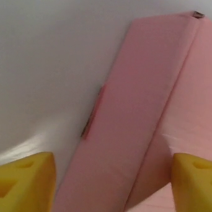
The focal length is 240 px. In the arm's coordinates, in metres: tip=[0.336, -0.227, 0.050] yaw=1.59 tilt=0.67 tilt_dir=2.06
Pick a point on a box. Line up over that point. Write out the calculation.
Box: at (139, 112)
Going straight down, the gripper lands at: (117, 164)
Error right in the picture: about 0.011 m
Error up in the picture: about 0.019 m
Picture right, in the arm's axes = (cos(yaw), sin(yaw)) = (cos(1.59), sin(1.59)) = (-0.019, 1.000)
Picture up, in the arm's axes = (-sin(yaw), cos(yaw)) = (-1.000, -0.019)
Move = error right * picture right + error up * picture up = 0.011 * (-0.019, 1.000) + 0.019 * (-1.000, -0.019) = (-0.019, 0.011) m
Target = tip + move = (0.336, -0.227) + (-0.019, 0.011) = (0.317, -0.216) m
Distance to move = sqrt((-0.019)^2 + 0.011^2) = 0.022 m
Lined up to begin with (within 0.02 m)? 0.022 >= 0.02, so no
